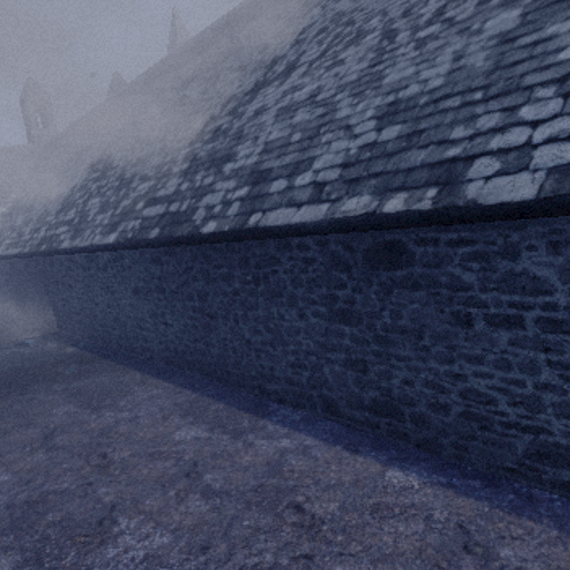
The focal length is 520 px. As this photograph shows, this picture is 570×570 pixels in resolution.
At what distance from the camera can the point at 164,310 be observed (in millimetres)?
10739

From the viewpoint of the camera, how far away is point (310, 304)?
7.40 m

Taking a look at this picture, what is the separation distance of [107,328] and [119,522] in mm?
8456

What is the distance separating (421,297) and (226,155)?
5330 millimetres

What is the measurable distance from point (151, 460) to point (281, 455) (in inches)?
73.4

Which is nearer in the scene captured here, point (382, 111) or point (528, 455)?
point (528, 455)

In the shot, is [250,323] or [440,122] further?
[250,323]

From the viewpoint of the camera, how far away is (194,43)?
17937 millimetres

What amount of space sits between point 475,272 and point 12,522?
607 cm

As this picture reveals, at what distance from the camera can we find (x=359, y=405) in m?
7.19

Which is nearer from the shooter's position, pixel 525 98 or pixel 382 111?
pixel 525 98

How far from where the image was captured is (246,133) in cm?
985

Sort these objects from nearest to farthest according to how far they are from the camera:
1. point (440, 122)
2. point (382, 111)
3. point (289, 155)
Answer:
point (440, 122), point (382, 111), point (289, 155)

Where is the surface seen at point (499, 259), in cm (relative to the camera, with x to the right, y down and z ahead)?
(196, -24, 536)

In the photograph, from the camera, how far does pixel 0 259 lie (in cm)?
2066

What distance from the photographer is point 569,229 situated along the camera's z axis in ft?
16.0

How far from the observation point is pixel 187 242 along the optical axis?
29.8ft

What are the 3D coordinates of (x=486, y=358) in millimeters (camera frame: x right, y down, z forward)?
(1975, 747, 5704)

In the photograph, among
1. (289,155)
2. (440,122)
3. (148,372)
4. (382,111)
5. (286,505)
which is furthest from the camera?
(148,372)

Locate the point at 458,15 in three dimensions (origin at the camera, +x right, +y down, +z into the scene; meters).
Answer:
(2.15, -3.48, 7.29)

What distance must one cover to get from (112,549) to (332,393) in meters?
3.59

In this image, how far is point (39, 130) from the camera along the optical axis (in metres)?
31.0

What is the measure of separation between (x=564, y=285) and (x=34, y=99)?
110ft
